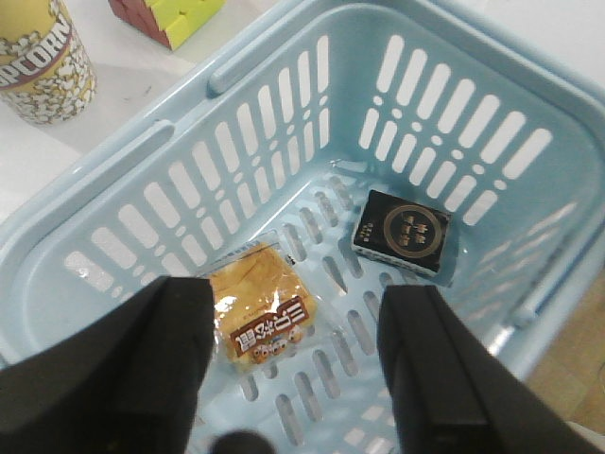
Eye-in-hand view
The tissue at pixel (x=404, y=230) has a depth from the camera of 38.7 cm.
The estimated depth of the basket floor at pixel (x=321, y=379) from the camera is 36.5 cm.
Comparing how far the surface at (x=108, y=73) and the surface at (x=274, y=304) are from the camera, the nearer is the surface at (x=274, y=304).
